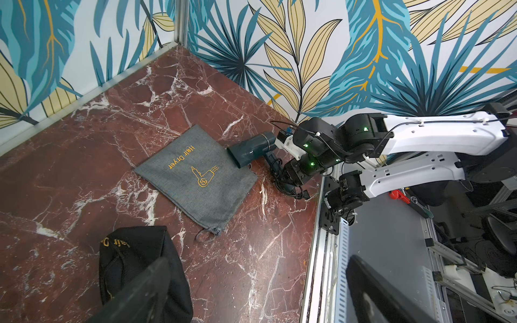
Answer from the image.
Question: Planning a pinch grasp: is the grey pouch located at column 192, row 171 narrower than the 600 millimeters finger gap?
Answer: Yes.

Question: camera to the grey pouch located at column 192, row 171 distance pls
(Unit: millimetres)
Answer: Roughly 491 millimeters.

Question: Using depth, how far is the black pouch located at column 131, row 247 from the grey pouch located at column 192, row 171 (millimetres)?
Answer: Roughly 225 millimeters.

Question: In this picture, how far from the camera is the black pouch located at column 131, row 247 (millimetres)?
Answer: Roughly 295 millimeters.

